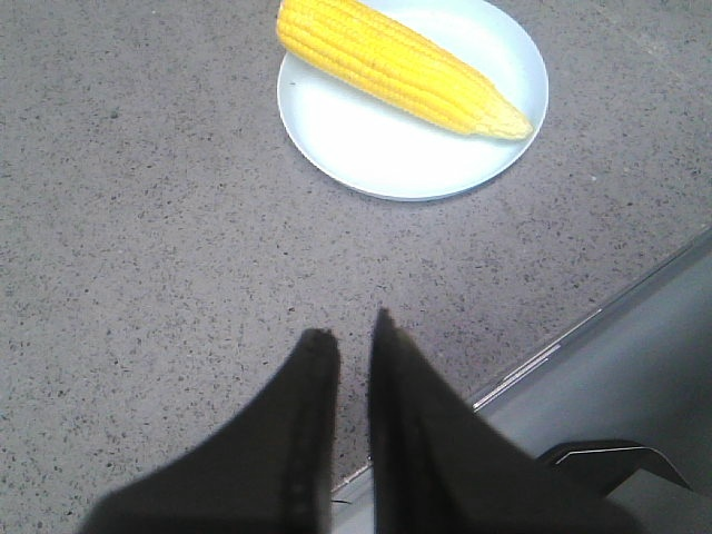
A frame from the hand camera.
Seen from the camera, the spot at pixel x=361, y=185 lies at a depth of 34.8 centimeters.
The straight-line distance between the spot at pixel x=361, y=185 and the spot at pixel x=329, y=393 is 25.5 centimeters.
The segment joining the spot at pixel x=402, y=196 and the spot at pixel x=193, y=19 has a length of 23.9 centimeters.
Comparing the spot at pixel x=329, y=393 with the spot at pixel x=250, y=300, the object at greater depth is the spot at pixel x=250, y=300.
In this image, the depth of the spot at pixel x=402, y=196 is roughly 33.5 centimeters.
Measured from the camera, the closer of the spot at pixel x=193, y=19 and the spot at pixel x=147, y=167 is the spot at pixel x=147, y=167.
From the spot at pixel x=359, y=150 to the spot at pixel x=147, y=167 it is 14.6 centimeters.
